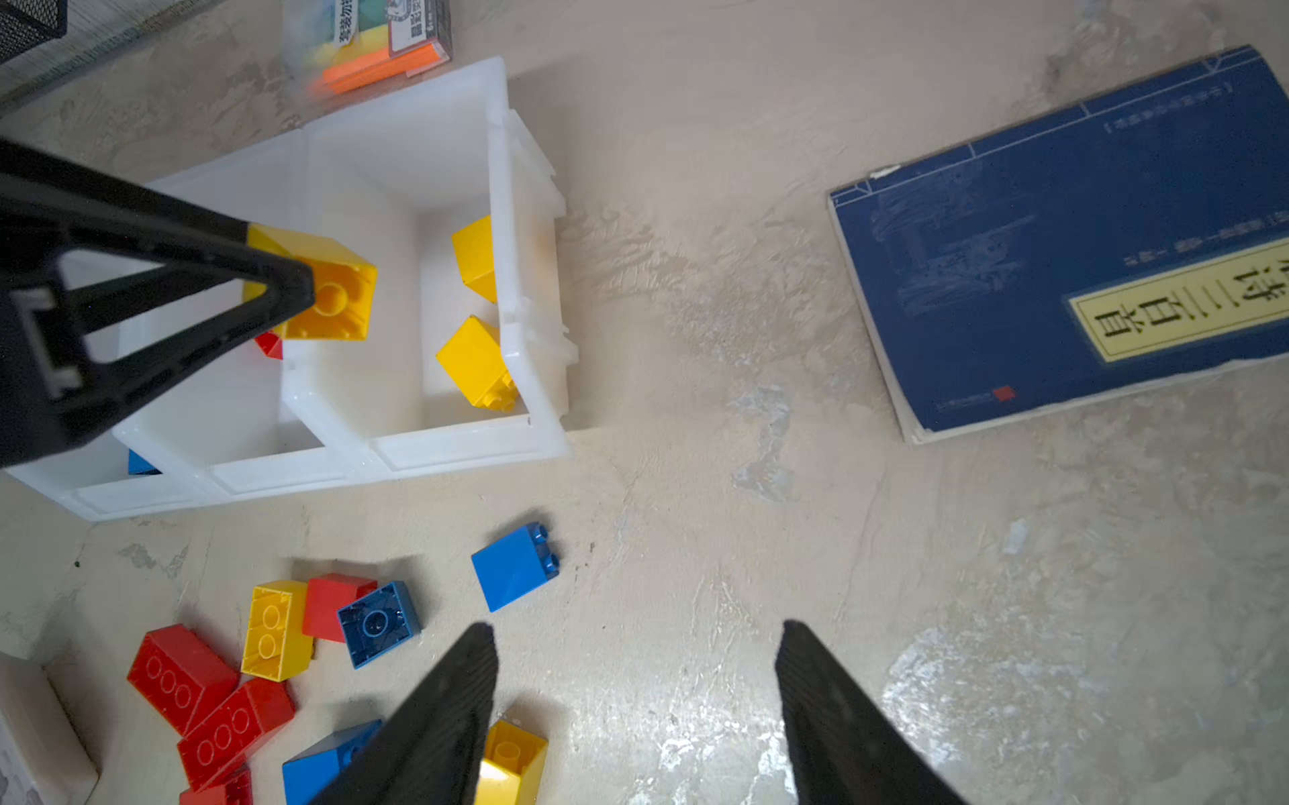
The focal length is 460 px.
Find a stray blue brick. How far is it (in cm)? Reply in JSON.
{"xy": [517, 566], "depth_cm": 24.9}
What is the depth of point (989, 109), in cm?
23.3
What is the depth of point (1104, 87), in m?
0.221
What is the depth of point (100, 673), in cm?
33.8
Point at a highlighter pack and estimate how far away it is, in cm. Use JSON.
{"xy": [369, 41], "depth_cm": 33.1}
